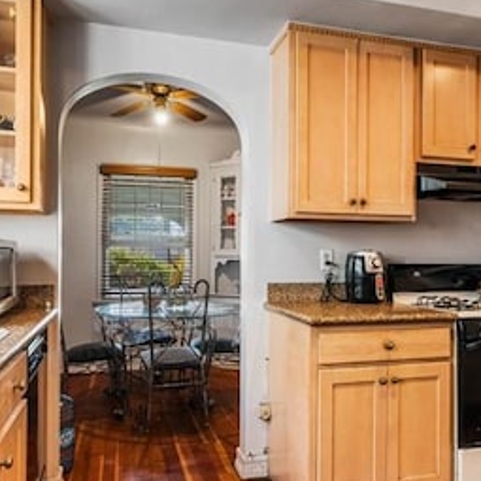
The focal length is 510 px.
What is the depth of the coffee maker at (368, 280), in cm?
251.4
